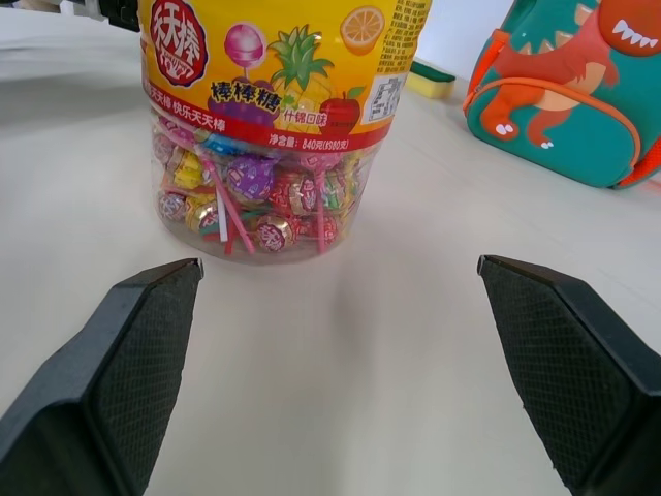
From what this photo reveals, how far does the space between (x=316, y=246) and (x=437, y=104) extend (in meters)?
0.423

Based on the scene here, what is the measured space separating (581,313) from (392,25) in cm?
12.7

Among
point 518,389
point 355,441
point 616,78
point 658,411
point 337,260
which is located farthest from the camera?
point 616,78

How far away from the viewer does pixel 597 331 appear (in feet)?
0.209

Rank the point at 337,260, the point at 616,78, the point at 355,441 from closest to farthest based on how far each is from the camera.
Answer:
the point at 355,441 < the point at 337,260 < the point at 616,78

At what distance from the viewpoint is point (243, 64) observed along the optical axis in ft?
0.480

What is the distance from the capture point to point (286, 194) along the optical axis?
0.188 m

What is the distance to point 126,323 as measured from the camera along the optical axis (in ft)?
0.213

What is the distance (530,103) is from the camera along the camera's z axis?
437 millimetres

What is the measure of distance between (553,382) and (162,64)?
16.5 cm

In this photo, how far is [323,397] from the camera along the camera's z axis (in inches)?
6.10

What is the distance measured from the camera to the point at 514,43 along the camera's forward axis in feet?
1.424

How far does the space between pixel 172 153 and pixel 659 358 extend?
0.608 feet

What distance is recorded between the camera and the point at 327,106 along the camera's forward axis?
161 millimetres

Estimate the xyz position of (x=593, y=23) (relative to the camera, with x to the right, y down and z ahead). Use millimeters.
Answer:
(265, -220, 398)

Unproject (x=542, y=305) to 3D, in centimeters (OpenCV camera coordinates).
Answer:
(4.0, 1.1, 7.5)

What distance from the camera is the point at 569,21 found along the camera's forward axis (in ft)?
1.332

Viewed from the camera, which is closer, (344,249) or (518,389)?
(518,389)

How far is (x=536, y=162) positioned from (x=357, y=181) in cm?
33.7

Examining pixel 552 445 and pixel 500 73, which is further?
pixel 500 73

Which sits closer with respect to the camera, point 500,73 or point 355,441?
point 355,441

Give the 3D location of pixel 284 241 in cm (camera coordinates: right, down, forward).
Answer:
(-2.0, -0.2, 20.5)

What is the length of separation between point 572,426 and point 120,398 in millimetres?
73
